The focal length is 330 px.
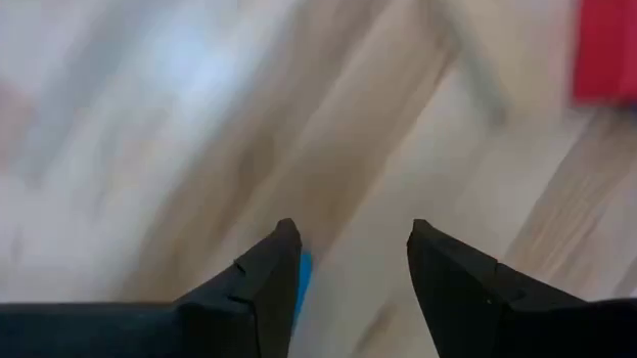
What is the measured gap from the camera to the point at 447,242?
0.281 ft

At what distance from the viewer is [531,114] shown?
0.562 ft

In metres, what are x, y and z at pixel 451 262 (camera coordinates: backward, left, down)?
(-0.075, -0.030, 0.019)

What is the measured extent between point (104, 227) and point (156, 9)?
89mm

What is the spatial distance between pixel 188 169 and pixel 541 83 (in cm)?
17.9

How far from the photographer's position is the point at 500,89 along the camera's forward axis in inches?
6.48

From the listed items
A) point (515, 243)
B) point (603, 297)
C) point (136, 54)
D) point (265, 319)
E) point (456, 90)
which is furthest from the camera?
point (603, 297)

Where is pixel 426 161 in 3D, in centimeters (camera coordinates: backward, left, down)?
(-16.3, -5.4, -0.9)

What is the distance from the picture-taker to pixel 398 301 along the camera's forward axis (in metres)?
0.174

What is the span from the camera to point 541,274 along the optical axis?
193 mm

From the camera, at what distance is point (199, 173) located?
0.461ft

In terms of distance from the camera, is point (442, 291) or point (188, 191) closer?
point (442, 291)

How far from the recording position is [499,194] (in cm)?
17.6

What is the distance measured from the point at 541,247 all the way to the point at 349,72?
0.494 feet

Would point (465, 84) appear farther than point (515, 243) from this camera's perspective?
No

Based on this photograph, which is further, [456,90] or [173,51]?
[456,90]

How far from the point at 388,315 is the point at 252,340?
0.134 m

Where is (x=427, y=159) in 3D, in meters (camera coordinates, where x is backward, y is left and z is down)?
(-0.163, -0.054, -0.010)

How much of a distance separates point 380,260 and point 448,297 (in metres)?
0.091

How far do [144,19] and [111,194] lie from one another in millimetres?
70

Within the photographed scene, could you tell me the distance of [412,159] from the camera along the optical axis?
0.161 meters

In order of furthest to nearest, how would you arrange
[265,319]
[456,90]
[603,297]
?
[603,297], [456,90], [265,319]

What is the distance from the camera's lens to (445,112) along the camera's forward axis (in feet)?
0.526
